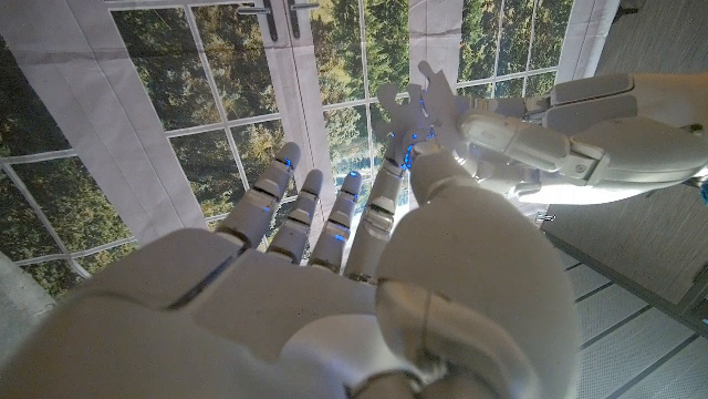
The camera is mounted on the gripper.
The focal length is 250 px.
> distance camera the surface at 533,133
140 mm
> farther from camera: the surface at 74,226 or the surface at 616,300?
The surface at 616,300
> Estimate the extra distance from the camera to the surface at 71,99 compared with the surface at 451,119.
288 mm
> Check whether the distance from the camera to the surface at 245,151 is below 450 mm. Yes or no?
No
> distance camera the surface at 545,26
705 mm
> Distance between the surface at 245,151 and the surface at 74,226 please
376 mm
